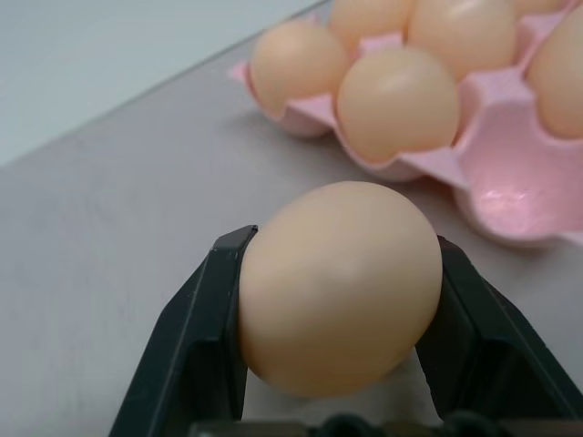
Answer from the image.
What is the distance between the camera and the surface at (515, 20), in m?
0.128 m.

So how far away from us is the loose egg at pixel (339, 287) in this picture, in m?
0.063 m.

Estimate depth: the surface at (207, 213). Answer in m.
0.126 m.

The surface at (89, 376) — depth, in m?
0.093 m.

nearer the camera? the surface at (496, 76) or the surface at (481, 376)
The surface at (481, 376).

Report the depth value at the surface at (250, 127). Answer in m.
0.155 m.

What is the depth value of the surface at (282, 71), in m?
0.117 m.

